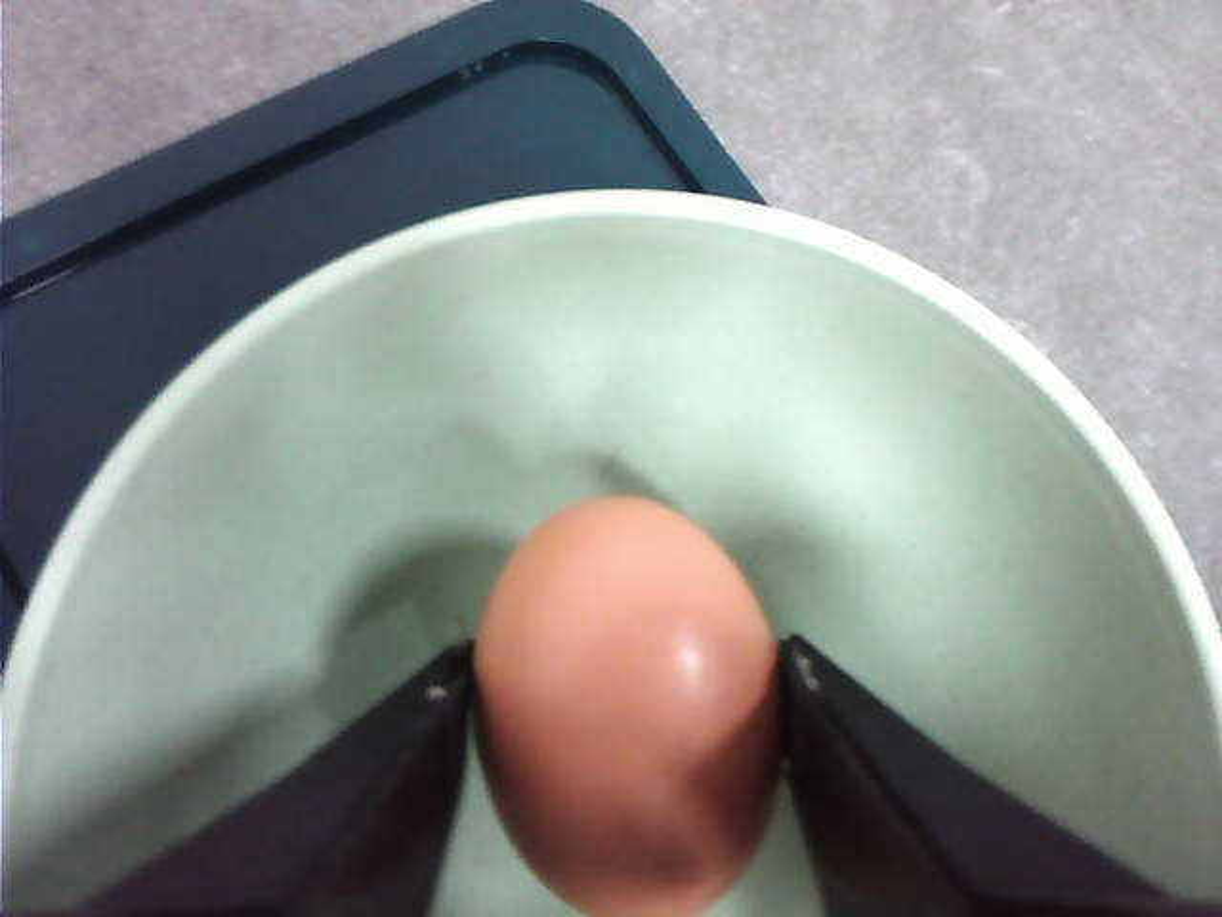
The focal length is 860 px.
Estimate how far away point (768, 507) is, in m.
0.144
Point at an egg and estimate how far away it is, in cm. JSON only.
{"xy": [631, 734], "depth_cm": 10.5}
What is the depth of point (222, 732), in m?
0.112
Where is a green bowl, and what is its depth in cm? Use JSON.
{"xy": [302, 524], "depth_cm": 11.9}
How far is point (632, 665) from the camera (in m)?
0.107
